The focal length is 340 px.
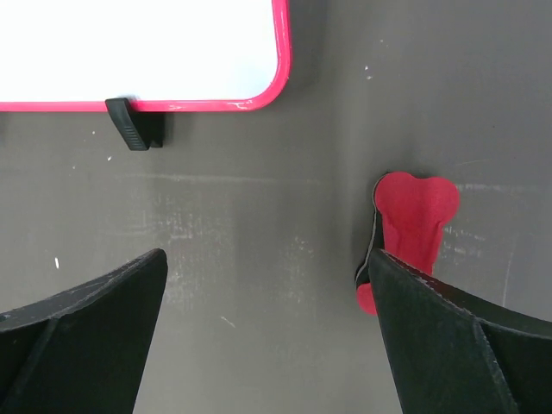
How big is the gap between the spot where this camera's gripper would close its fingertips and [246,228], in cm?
5.7

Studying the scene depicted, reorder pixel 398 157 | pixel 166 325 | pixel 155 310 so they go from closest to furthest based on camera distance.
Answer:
pixel 155 310 → pixel 398 157 → pixel 166 325

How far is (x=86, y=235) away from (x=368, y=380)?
0.21 m

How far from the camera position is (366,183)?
18.4 centimetres

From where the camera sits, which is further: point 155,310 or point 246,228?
point 246,228

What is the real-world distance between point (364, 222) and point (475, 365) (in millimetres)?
119

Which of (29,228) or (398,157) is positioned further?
(29,228)

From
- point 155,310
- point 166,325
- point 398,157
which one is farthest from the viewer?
point 166,325

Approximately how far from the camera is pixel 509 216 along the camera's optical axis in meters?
0.17

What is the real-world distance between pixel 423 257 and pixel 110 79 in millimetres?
184

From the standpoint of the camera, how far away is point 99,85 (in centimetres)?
18.1

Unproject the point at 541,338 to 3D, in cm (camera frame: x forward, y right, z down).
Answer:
(5.3, 4.2, 2.0)

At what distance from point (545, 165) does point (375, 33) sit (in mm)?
106

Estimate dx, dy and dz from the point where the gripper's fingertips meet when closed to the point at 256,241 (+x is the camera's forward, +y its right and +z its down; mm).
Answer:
(54, -8, -1)

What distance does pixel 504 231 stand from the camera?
16.9 cm

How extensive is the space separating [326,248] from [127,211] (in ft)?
0.44

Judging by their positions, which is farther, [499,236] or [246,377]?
[246,377]

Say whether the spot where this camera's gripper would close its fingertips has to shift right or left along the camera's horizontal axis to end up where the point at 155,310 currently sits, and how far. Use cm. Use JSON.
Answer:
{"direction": "left", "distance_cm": 4.4}

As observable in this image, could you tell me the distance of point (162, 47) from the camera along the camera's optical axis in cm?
16.6

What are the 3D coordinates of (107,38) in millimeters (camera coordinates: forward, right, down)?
(169, -85, -87)

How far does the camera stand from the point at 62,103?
0.623 ft

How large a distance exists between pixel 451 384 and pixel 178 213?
0.17 meters

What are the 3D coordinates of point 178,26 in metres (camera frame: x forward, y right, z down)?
(0.161, -0.046, -0.088)

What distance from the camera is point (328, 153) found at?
187 mm

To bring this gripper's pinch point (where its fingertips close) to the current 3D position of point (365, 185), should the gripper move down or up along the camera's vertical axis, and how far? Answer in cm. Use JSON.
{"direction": "up", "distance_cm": 3.4}

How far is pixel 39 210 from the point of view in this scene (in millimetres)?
243

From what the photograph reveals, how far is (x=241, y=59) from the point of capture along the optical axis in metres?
0.16
